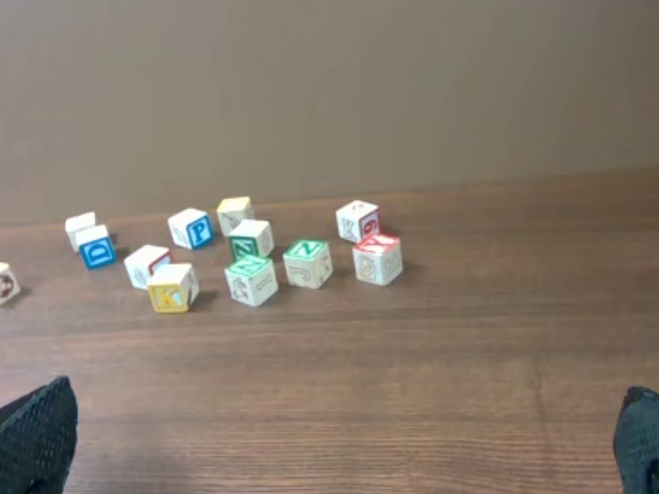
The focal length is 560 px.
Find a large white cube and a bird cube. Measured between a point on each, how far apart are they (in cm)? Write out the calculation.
Large white cube: at (251, 275), depth ≈ 45.7 cm
Bird cube: at (307, 259), depth ≈ 46.8 cm
Gap across the image ≈ 4.7 cm
Depth gap = 46.8 − 45.7 = 1.1 cm
Total distance = √(gap across the image² + depth gap²) = √(4.7² + 1.1²) = 4.8 cm
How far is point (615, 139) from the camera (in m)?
0.592
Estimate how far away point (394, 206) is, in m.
0.599
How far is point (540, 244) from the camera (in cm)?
48.8
